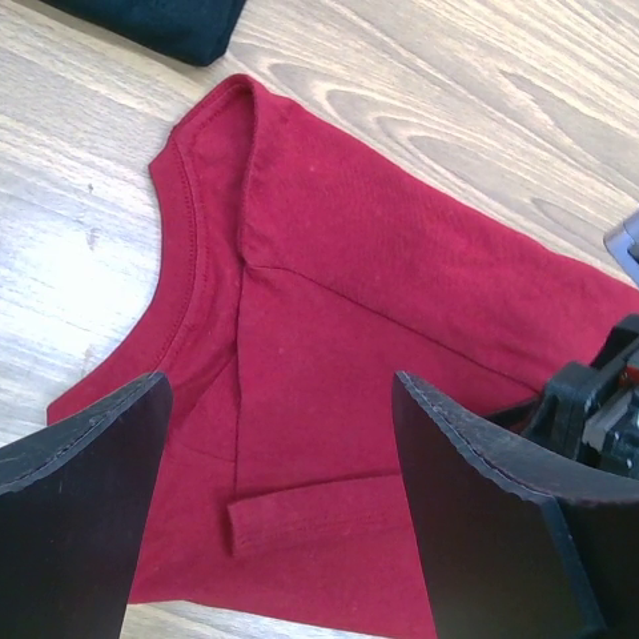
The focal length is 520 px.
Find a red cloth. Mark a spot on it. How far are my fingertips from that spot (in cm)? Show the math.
Where the fingertips would meet: at (279, 383), depth: about 14.9 cm
Red cloth: at (321, 273), depth: about 28.5 cm
Forward = object depth - fingertip depth = 28.5 - 14.9 = 13.6 cm
Right of the fingertips: about 1.7 cm
Down from the fingertips: about -4.5 cm
Total distance = sqrt(forward^2 + right^2 + down^2) = sqrt(13.6^2 + 1.7^2 + (-4.5)^2) = 14.4 cm
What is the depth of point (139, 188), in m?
0.264
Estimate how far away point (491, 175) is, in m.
0.333
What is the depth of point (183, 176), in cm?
26.8
